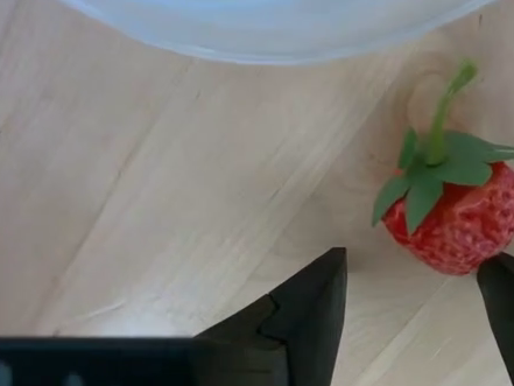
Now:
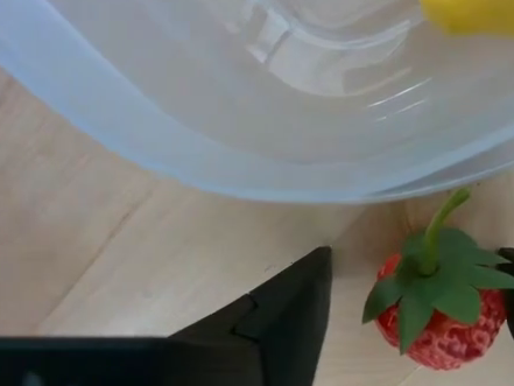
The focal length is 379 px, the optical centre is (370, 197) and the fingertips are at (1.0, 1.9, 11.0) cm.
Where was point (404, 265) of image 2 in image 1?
[411, 163]
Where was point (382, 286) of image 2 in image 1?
[389, 186]
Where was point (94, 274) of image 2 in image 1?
[105, 224]
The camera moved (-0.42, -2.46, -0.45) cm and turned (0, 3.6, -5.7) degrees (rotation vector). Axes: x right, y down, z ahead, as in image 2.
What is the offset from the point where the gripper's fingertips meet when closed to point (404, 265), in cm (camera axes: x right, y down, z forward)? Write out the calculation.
Match in image 1: (411, 163)
Lens distortion: small
Corrected for the turn = (411, 163) rotated by (0, -3.6, 5.7) degrees = (390, 166)
Shift in y = 166 - 265 = -99 px
Pixels from centre = 166 - 197 = -31 px
Depth = (focal length * move down - pixels from centre * move ahead) / shift = (379 * (-2.46) - (-31) * (-0.45)) / (-99) = (-932.34 - 13.95) / (-99) = -946.29 / (-99) = 9.6 cm
Right of the camera = (x - centre x) * depth / focal length = (404 - 370) * 9.6 / 379 = 0.9 cm
Down from the camera = (y - centre y) * depth / focal length = (265 - 197) * 9.6 / 379 = 1.7 cm
From the fingertips = (right, down, depth) - fingertips = (0.9, 1.7, 9.6) - (1.0, 1.9, 11.0) = (-0.1, -0.2, -1.4) cm
Is that point where the fingertips would close? yes
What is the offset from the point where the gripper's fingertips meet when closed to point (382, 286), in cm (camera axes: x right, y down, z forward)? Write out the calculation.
Match in image 1: (389, 186)
Lens distortion: small
Corrected for the turn = (389, 186) rotated by (0, -3.6, 5.7) degrees = (366, 187)
Shift in y = 187 - 286 = -99 px
Pixels from centre = 187 - 197 = -10 px
Depth = (focal length * move down - pixels from centre * move ahead) / shift = (379 * (-2.46) - (-10) * (-0.45)) / (-99) = (-932.34 - 4.5) / (-99) = -936.84 / (-99) = 9.5 cm
Right of the camera = (x - centre x) * depth / focal length = (382 - 370) * 9.5 / 379 = 0.3 cm
Down from the camera = (y - centre y) * depth / focal length = (286 - 197) * 9.5 / 379 = 2.2 cm
From the fingertips = (right, down, depth) - fingertips = (0.3, 2.2, 9.5) - (1.0, 1.9, 11.0) = (-0.7, 0.3, -1.5) cm
Is that point where the fingertips would close? yes
